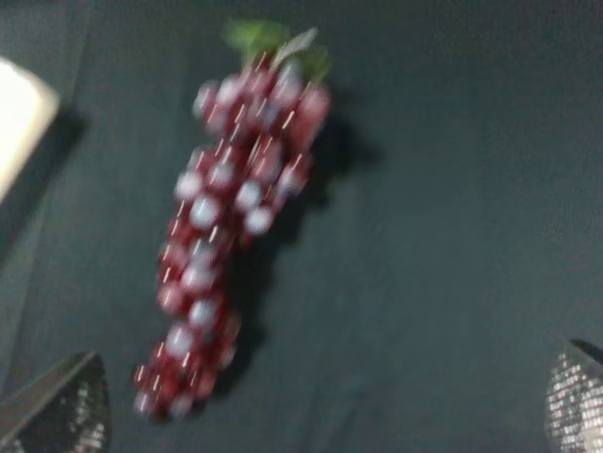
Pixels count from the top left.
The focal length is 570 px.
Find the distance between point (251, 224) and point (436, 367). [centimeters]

15.4 centimeters

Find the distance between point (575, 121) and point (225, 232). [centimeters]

26.1 centimeters

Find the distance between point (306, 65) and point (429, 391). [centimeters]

22.5 centimeters

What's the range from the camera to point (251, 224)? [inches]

14.4 inches

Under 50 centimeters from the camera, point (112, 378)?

Yes

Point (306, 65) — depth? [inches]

14.5 inches

